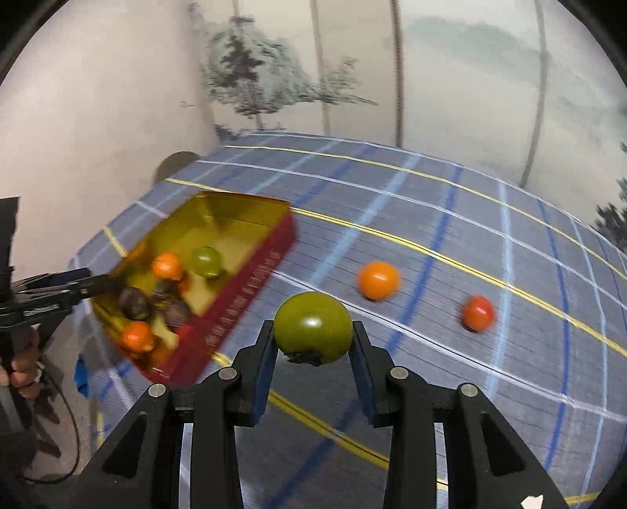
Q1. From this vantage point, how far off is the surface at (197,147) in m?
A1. About 1.558 m from the camera.

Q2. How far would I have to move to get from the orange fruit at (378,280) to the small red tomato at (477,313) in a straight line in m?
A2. Approximately 0.098 m.

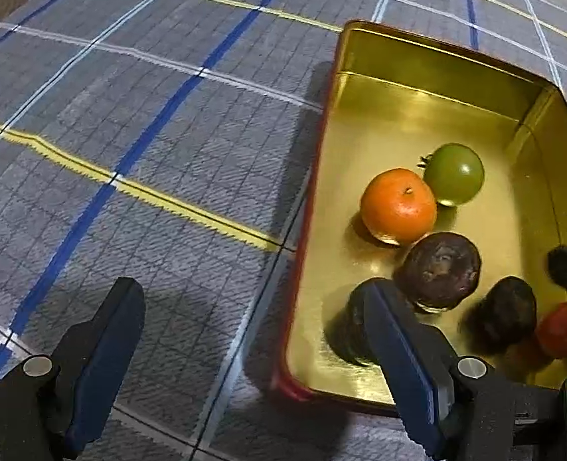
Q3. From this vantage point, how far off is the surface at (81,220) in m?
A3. About 0.203 m from the camera.

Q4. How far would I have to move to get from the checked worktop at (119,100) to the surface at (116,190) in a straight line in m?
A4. Approximately 0.077 m.

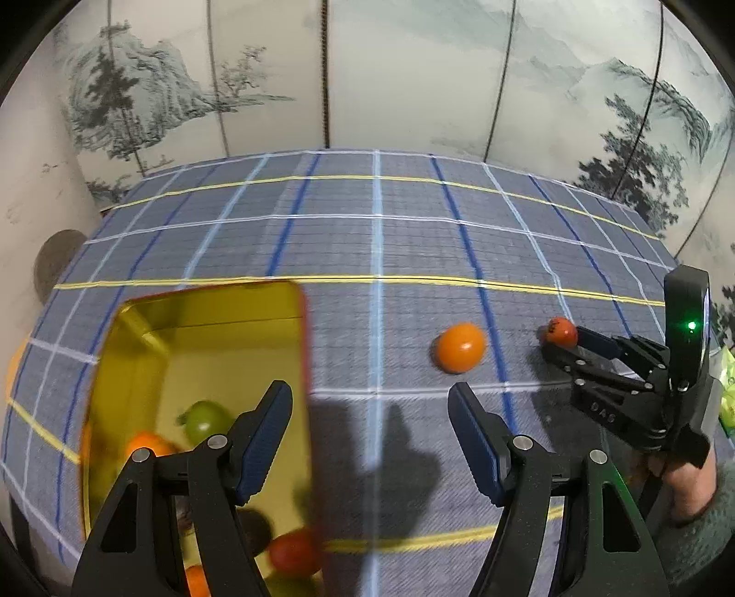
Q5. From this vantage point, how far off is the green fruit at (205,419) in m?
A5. About 0.146 m from the camera.

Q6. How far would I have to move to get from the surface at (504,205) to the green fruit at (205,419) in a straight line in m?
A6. Approximately 0.441 m.

